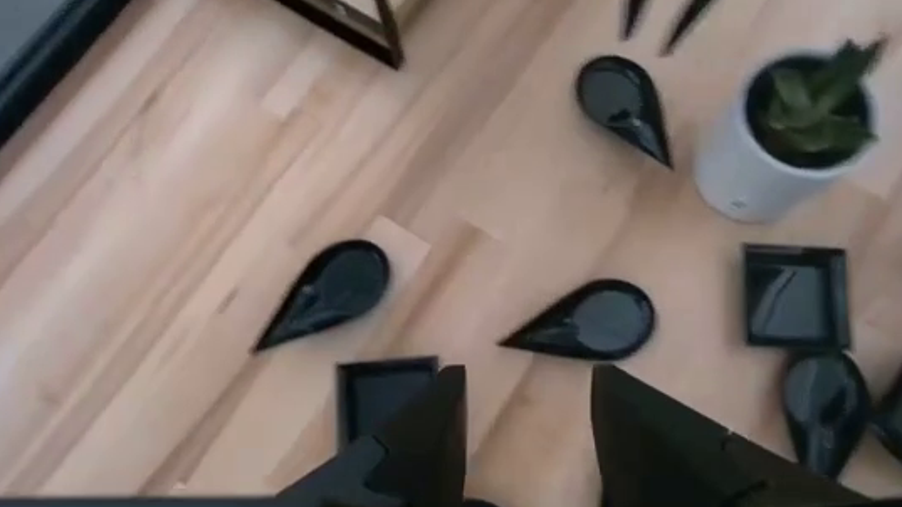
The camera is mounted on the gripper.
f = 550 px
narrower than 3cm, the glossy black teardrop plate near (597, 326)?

no

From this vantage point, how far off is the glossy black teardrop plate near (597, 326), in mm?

326mm

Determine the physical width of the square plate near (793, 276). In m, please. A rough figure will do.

0.06m

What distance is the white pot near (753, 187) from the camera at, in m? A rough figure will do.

0.30m

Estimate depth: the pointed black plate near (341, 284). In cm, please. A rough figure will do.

34cm

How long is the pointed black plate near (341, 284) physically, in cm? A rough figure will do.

8cm

